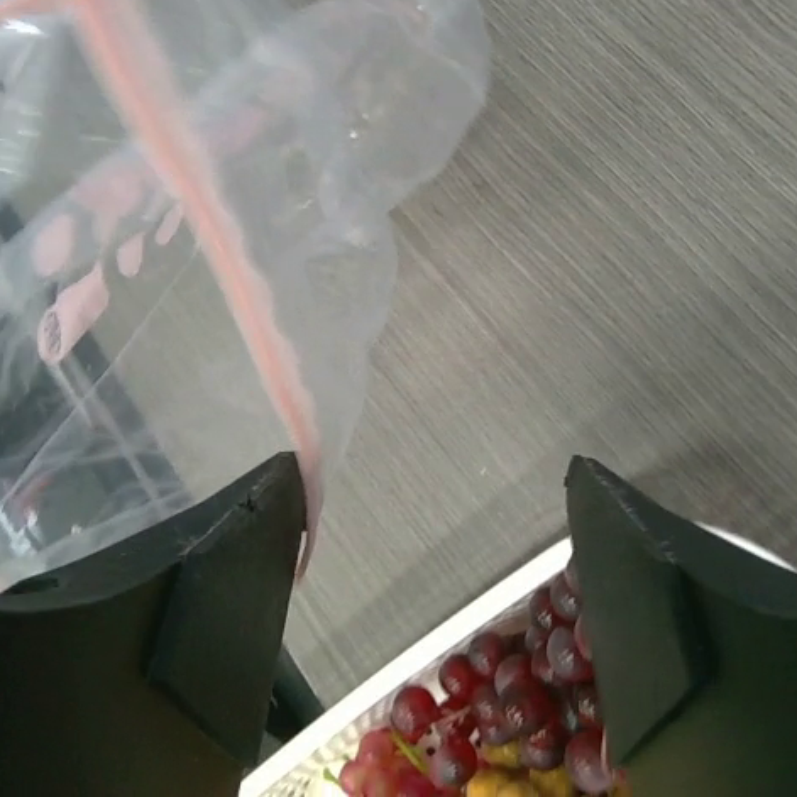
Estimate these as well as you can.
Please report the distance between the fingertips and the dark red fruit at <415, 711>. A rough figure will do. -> 20 centimetres
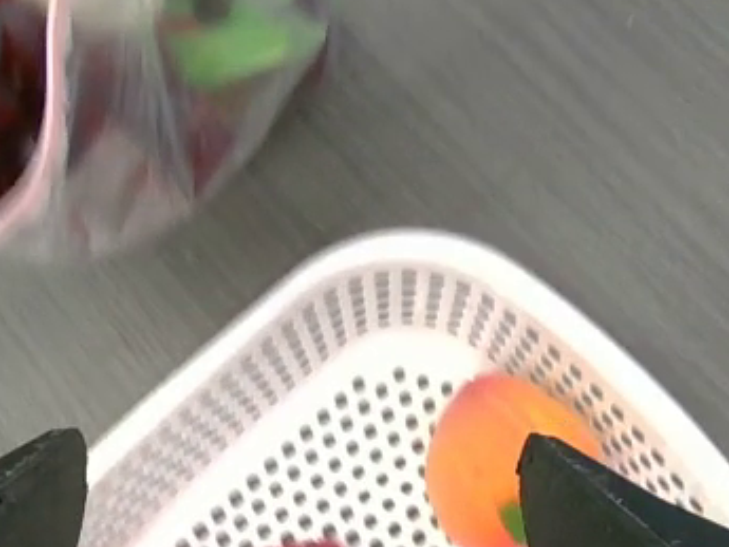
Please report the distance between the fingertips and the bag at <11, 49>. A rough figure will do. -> 14 centimetres
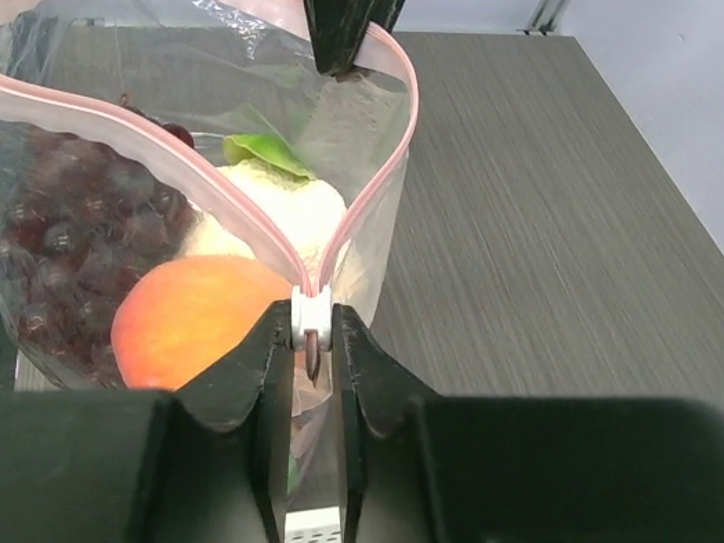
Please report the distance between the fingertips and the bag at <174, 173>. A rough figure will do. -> 5 centimetres
